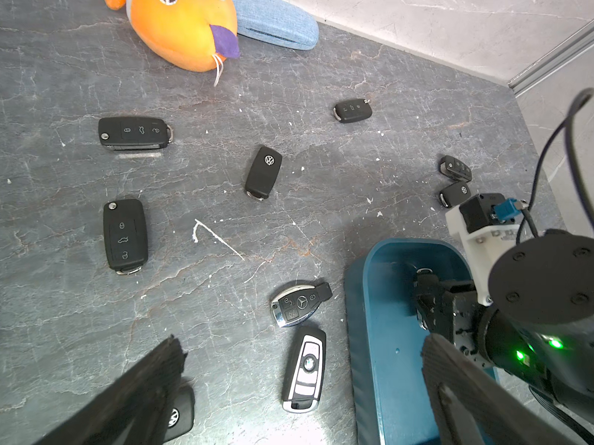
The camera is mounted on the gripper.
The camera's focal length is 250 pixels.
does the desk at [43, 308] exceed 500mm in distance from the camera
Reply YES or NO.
NO
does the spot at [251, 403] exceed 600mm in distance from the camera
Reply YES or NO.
NO
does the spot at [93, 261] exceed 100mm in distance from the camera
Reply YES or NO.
YES
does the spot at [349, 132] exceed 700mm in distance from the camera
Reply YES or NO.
NO
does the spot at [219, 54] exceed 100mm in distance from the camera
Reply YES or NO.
YES
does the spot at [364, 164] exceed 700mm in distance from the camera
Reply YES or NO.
NO
